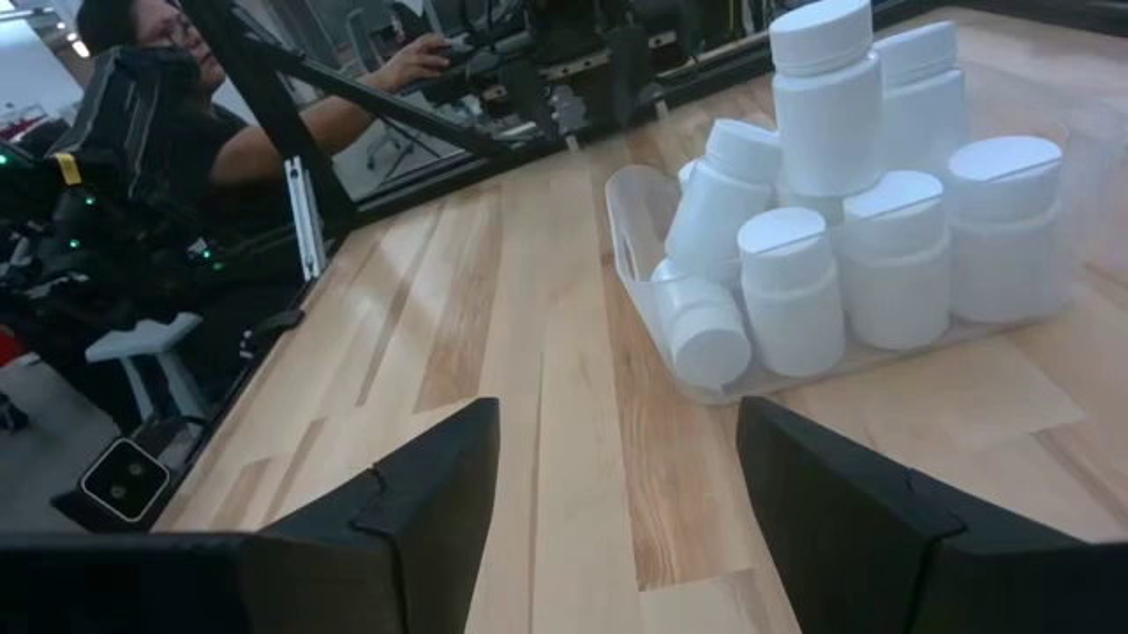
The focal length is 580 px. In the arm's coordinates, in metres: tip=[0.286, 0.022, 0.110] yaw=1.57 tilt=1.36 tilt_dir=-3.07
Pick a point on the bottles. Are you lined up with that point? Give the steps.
Bottles: at (846, 247)
Spot straight below the gripper: below the picture
Gap right in the picture: about 0.090 m
Gap up in the picture: about 0.131 m
Picture right, in the arm's axes = (cos(yaw), sin(yaw)) = (cos(1.57), sin(1.57)) = (0.001, 1.000)
Picture up, in the arm's axes = (-sin(yaw), cos(yaw)) = (-1.000, 0.001)
Move = gap right * picture right + gap up * picture up = 0.090 * (0.001, 1.000) + 0.131 * (-1.000, 0.001) = (-0.131, 0.090) m
Goal = tip + move = (0.286, 0.022) + (-0.131, 0.090) = (0.155, 0.112) m
Length of the move = sqrt((-0.131)^2 + 0.090^2) = 0.159 m
Lined up (within 0.02 m)? 0.159 >= 0.02, so no
